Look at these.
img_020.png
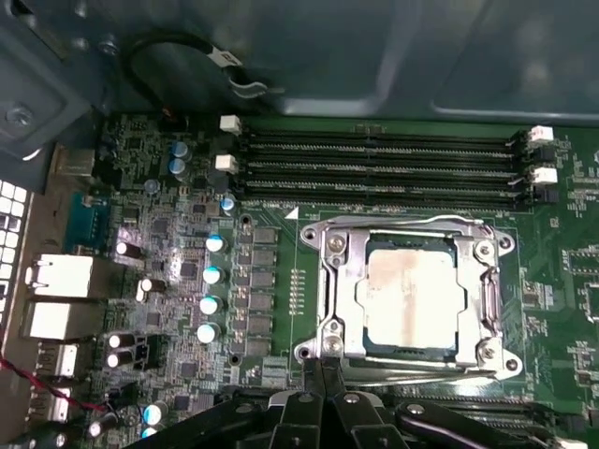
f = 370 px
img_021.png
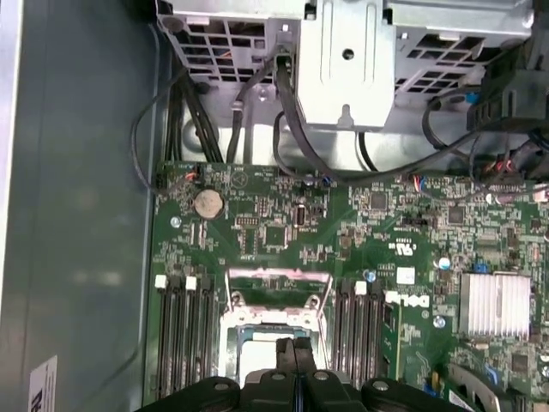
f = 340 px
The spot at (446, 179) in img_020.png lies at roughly 7.2 inches from the camera.
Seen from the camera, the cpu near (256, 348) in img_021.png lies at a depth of 9.3 inches.
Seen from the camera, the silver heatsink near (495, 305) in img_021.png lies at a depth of 9.2 inches.
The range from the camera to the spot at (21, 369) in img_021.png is 4.7 inches.
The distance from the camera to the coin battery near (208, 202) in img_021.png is 9.5 inches.
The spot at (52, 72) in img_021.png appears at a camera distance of 5.1 inches.
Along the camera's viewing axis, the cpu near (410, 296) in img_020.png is 6.6 inches out.
